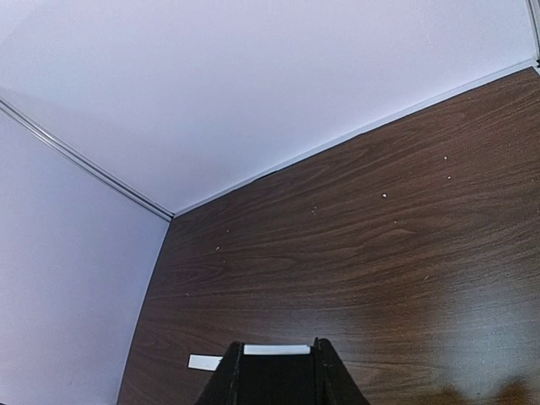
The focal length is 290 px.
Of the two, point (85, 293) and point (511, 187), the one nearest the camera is point (511, 187).
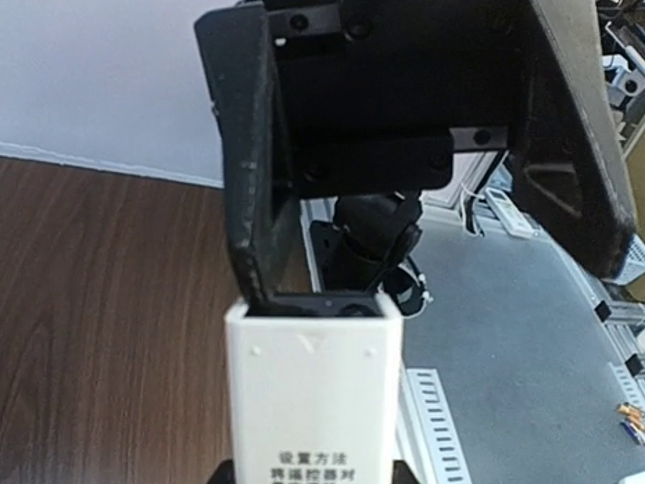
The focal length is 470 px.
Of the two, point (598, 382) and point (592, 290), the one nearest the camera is point (598, 382).
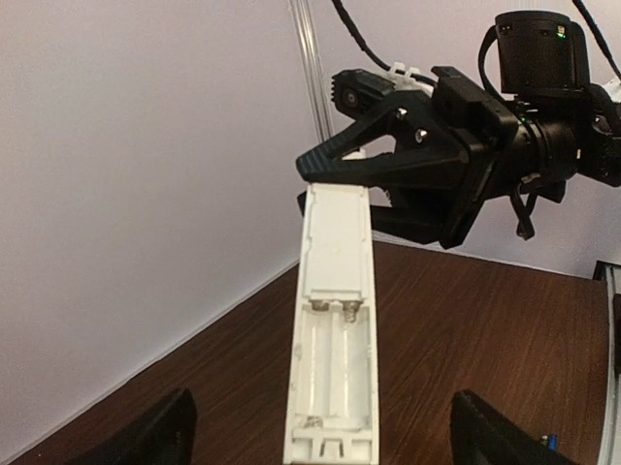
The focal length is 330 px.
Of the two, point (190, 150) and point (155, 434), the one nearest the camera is point (155, 434).
